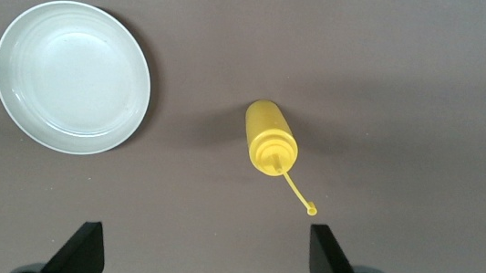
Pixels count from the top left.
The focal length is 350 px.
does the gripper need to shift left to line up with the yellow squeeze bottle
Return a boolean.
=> false
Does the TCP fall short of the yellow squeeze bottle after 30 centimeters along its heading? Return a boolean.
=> false
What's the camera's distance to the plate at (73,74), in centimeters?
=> approx. 46.3 centimeters
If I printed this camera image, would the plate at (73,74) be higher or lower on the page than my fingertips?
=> higher
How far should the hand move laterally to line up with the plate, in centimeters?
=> left by 19.6 centimeters
